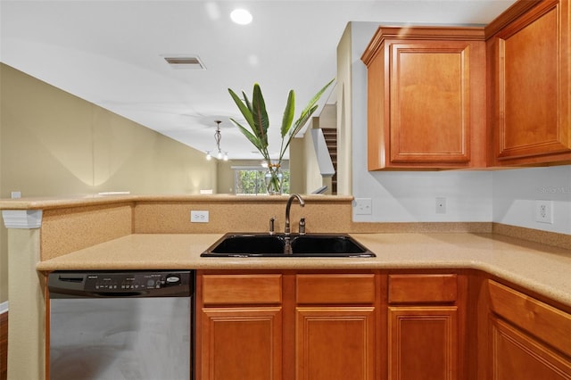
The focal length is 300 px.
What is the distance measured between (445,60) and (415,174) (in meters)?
0.71

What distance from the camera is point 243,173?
37.6ft

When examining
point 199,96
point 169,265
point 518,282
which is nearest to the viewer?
point 518,282

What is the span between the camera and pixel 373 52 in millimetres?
1796

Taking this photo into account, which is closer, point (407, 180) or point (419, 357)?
point (419, 357)

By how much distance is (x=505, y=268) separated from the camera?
1183mm

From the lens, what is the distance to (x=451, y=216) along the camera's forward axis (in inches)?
79.4

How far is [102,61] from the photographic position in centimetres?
272

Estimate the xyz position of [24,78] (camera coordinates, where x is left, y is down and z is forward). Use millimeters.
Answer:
(2623, -1116, 3027)

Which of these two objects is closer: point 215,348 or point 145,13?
point 215,348

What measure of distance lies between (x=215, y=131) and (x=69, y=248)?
15.2 feet

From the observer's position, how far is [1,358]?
215 centimetres

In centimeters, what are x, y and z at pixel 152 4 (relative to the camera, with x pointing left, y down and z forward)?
(84, -117, 190)

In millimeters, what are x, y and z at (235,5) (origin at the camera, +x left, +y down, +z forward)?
(311, -1159, 1895)

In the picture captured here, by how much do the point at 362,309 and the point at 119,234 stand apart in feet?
4.91

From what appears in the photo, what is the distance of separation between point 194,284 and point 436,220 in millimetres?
1581

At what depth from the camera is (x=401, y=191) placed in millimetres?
2016

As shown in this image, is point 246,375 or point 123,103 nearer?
point 246,375

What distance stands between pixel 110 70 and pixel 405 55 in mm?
2722

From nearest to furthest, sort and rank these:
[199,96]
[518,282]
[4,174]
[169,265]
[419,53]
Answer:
[518,282] < [169,265] < [419,53] < [4,174] < [199,96]

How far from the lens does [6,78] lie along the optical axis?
2861 mm

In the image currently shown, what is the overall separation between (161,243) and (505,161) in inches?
74.2

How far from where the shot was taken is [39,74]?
9.92 ft
